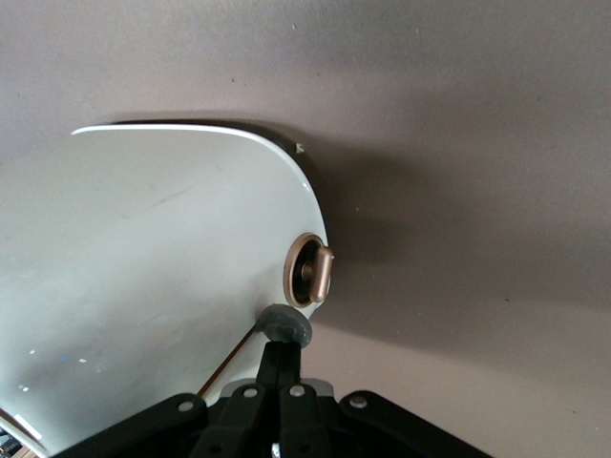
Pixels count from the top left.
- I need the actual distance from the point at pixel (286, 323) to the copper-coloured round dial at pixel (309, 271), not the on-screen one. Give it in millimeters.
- Approx. 44 mm.
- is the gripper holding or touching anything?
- it isn't holding anything that i can see, though its tip is right by the white appliance and may be touching it.
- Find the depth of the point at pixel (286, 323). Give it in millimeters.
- Approx. 154 mm.
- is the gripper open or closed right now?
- it looks closed, with its fingertips together.
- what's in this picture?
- a black robot gripper is up close to a glossy white rounded appliance with a copper-coloured knob, over a plain beige-grey surface with a few crumbs on it.
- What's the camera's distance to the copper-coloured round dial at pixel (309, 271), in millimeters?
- Approx. 194 mm.
